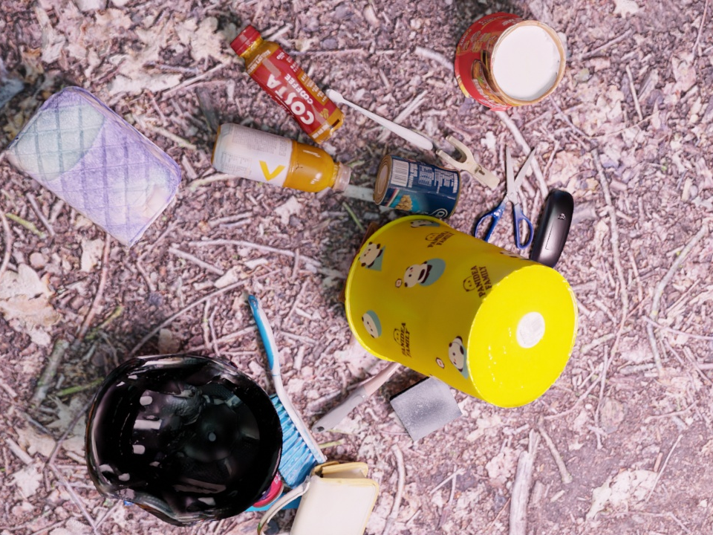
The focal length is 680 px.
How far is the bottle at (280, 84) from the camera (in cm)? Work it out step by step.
Edge pixels: (238, 34), (333, 133)
Physical span parallel to the image plane ≈ 18.5 cm
Span in the image = sqrt((333 - 238)^2 + (133 - 34)^2) = 137 px
Distance = focal length * physical span / span in the image = 680 * 18.5 / 137 = 91.8 cm
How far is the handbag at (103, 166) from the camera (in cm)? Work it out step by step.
Edge pixels: (31, 117), (162, 212)
Physical span parallel to the image plane ≈ 21.1 cm
Span in the image = sqrt((162 - 31)^2 + (212 - 117)^2) = 162 px
Distance = focal length * physical span / span in the image = 680 * 21.1 / 162 = 88.6 cm
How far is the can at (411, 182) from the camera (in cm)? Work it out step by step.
Edge pixels: (376, 176), (459, 196)
Physical span parallel to the image plane ≈ 12.4 cm
Span in the image = sqrt((459 - 376)^2 + (196 - 176)^2) = 85 px
Distance = focal length * physical span / span in the image = 680 * 12.4 / 85 = 99.2 cm
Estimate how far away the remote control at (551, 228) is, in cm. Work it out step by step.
Edge pixels: (564, 190), (542, 264)
Physical span parallel to the image plane ≈ 12.3 cm
Span in the image = sqrt((564 - 542)^2 + (264 - 190)^2) = 77 px
Distance = focal length * physical span / span in the image = 680 * 12.3 / 77 = 108.6 cm
